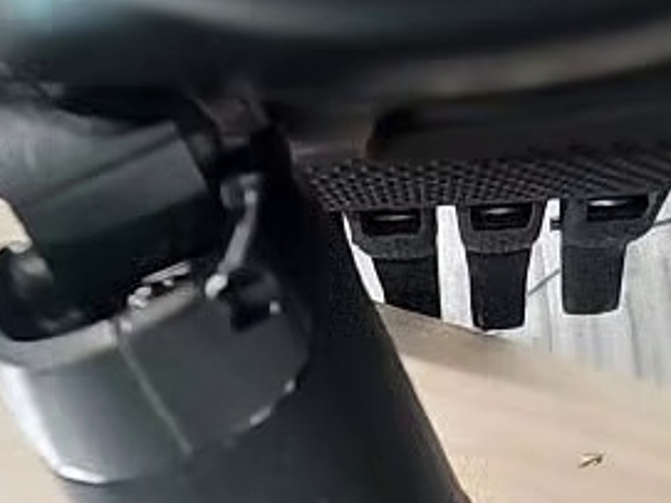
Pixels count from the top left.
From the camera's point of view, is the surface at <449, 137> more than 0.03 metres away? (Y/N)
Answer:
Y
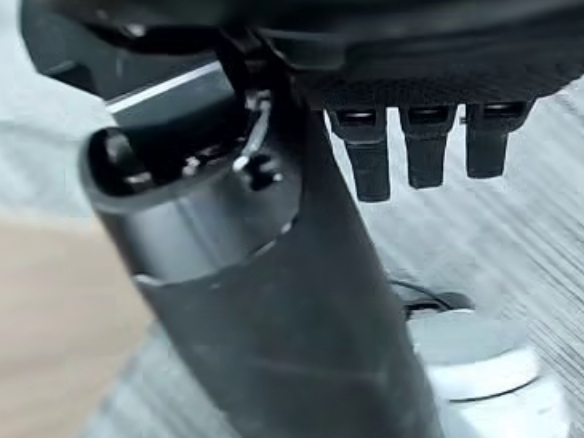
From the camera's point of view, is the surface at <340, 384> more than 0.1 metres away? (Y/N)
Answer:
N
